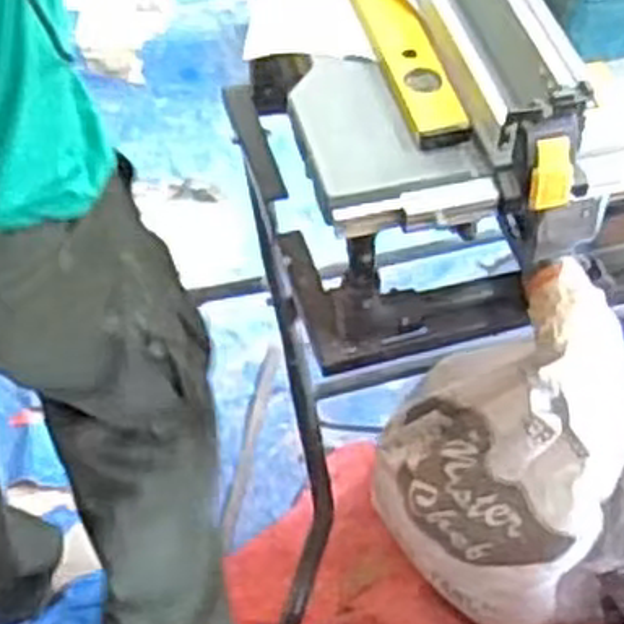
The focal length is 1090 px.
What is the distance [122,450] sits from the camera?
1224 millimetres

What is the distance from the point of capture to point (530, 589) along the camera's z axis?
1382 millimetres

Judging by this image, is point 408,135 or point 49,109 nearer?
point 49,109

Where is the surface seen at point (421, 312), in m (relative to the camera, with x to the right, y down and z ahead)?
(0.123, 0.001, 1.209)

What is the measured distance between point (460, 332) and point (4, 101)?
23.25 inches

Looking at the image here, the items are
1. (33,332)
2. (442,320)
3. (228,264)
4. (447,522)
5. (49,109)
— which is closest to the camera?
(49,109)

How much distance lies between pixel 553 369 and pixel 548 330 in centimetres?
4.2

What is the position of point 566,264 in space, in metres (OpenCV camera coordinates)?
(0.279, -0.053, 1.172)

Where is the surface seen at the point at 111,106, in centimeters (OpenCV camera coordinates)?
(-40.0, -41.5, 222.1)

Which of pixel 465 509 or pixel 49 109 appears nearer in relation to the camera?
pixel 49 109

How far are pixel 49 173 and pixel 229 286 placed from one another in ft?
3.28

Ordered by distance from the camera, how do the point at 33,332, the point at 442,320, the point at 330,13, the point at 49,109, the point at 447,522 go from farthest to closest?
1. the point at 447,522
2. the point at 442,320
3. the point at 330,13
4. the point at 33,332
5. the point at 49,109

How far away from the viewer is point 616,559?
1295mm

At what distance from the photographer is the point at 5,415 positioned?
1.76m

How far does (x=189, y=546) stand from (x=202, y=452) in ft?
0.35

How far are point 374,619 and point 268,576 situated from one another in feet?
0.54

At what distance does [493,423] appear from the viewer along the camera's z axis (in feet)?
4.33

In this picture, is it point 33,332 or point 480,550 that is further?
point 480,550

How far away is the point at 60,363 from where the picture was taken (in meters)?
1.02

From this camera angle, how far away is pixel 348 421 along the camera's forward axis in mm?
1798

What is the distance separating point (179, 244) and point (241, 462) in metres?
0.46

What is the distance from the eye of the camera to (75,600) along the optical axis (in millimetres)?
1578

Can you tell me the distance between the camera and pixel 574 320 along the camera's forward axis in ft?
3.73
